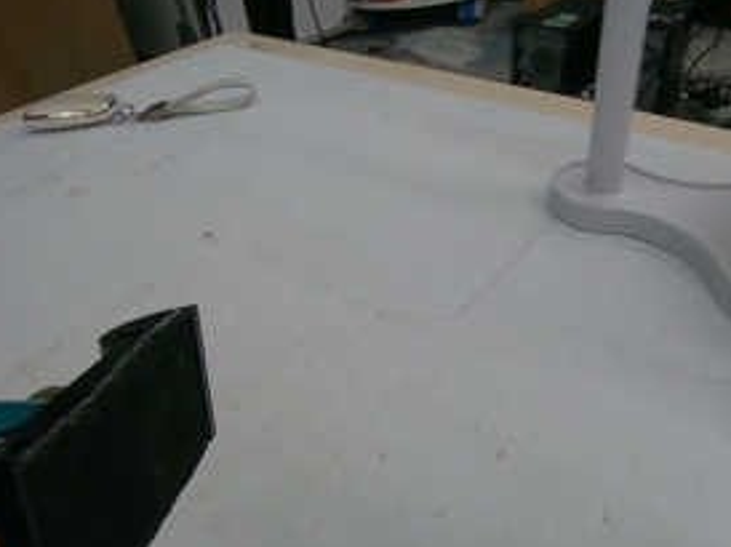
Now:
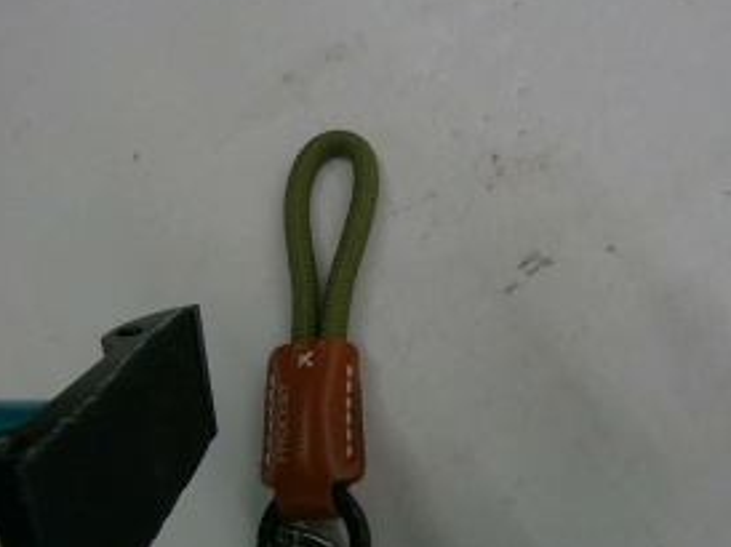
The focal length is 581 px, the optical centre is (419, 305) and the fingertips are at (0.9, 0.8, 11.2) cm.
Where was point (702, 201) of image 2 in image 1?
[292, 367]
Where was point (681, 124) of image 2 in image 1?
[279, 329]
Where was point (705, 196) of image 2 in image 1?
[294, 364]
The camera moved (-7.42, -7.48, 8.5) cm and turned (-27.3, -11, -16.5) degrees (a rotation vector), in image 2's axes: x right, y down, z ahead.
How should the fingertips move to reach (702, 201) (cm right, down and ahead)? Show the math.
Same point in image 1: (292, 367)
Lens distortion: small
With the camera's turn undone = (292, 367) rotated by (27.3, 11, 16.5) degrees = (430, 59)
Disparity in x = 430 - 702 = -272 px
Pixels from centre = 430 - 419 = 11 px
Depth = (focal length · move right - pixels from centre · move ahead) / disparity = (581 · (-7.42) - 11 · 8.5) / (-272) = (-4311.02 - 93.5) / (-272) = -4404.52 / (-272) = 16.2 cm
Right of the camera = (x - centre x) · depth / focal length = (702 - 419) · 16.2 / 581 = 7.9 cm
Down from the camera = (y - centre y) · depth / focal length = (201 - 305) · 16.2 / 581 = -2.9 cm
From the fingertips = (right, down, depth) - fingertips = (7.9, -2.9, 16.2) - (0.9, 0.8, 11.2) = (7.0, -3.7, 5.0) cm
Between the fingers? no
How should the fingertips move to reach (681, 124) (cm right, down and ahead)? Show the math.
Same point in image 1: (279, 329)
Lens distortion: small
With the camera's turn undone = (279, 329) rotated by (27.3, 11, 16.5) degrees = (426, 12)
Disparity in x = 426 - 681 = -255 px
Pixels from centre = 426 - 419 = 7 px
Depth = (focal length · move right - pixels from centre · move ahead) / disparity = (581 · (-7.42) - 7 · 8.5) / (-255) = (-4311.02 - 59.5) / (-255) = -4370.52 / (-255) = 17.1 cm
Right of the camera = (x - centre x) · depth / focal length = (681 - 419) · 17.1 / 581 = 7.7 cm
Down from the camera = (y - centre y) · depth / focal length = (124 - 305) · 17.1 / 581 = -5.3 cm
From the fingertips = (right, down, depth) - fingertips = (7.7, -5.3, 17.1) - (0.9, 0.8, 11.2) = (6.8, -6.1, 5.9) cm
Between the fingers? no
